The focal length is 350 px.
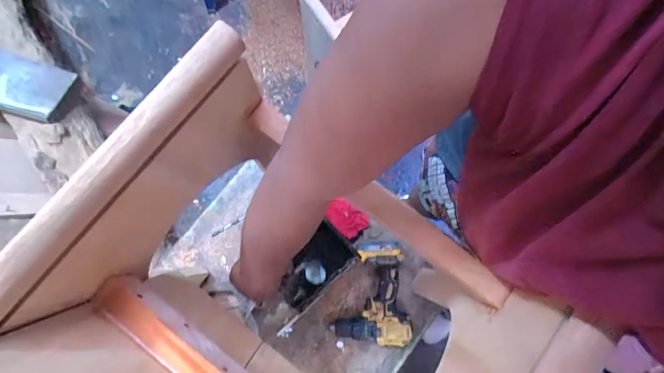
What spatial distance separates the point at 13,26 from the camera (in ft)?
3.944

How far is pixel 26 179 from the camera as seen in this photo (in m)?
1.076

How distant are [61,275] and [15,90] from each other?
39.60 inches

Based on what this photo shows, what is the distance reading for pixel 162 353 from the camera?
1.331ft

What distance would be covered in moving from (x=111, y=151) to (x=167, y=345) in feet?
0.789

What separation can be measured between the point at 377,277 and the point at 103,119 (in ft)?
3.823

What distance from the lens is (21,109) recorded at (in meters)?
1.026

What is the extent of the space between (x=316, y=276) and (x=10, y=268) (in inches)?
21.07

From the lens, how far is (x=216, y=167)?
0.470 m

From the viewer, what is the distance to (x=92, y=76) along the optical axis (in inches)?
59.28

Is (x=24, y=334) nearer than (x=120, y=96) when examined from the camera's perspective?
Yes

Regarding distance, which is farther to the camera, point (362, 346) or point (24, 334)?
point (362, 346)

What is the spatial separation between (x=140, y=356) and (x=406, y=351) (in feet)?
2.005

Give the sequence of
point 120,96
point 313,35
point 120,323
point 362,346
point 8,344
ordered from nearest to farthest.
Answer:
1. point 8,344
2. point 120,323
3. point 362,346
4. point 313,35
5. point 120,96

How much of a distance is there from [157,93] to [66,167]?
1.019 meters

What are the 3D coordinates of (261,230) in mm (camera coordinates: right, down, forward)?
(-81, 50, 404)

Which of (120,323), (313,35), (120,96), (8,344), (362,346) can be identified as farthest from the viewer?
(120,96)

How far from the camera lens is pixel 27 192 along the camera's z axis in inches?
42.20

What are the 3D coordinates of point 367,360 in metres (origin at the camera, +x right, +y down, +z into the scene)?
(0.083, 0.409, 0.820)

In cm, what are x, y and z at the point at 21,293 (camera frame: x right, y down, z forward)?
(-26.3, 9.1, 29.6)

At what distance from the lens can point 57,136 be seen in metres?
1.068

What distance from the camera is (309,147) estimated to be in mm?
339

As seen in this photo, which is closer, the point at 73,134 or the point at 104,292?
the point at 104,292
